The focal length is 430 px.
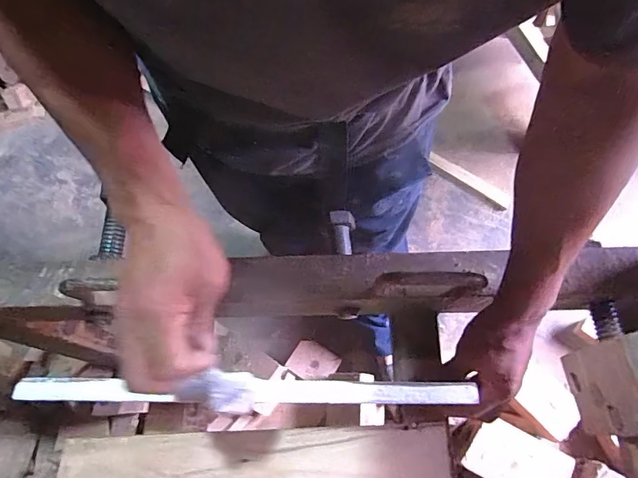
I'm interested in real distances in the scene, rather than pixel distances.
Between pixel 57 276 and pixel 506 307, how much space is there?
0.49 metres

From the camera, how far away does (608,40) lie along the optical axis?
0.25 m

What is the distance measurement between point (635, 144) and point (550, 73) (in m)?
0.09

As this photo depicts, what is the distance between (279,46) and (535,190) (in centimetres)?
25.6

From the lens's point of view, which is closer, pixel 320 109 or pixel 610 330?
pixel 320 109

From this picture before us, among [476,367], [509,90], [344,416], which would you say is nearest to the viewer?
[476,367]

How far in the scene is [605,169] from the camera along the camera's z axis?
13.26 inches

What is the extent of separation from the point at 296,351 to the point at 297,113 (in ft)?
3.01

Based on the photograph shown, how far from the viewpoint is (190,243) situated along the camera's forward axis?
1.027 feet

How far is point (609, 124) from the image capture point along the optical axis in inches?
12.45

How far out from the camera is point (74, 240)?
1364 mm

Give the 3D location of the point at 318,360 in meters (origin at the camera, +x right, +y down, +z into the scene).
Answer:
(-0.001, 0.321, 1.142)

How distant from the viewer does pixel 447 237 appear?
1.32 meters

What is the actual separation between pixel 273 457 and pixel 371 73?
397 millimetres

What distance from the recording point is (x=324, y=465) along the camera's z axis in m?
0.46

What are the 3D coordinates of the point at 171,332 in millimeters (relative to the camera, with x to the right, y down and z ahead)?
(-98, 62, 291)

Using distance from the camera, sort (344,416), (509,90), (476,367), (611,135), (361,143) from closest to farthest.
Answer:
(611,135), (476,367), (361,143), (344,416), (509,90)

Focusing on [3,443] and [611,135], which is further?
[3,443]

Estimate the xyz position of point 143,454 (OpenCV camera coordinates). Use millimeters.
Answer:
(-193, 238, 484)

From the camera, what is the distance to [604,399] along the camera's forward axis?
477 mm

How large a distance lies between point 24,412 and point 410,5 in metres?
1.34

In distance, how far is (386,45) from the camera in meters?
0.28

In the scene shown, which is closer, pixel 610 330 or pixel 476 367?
pixel 476 367
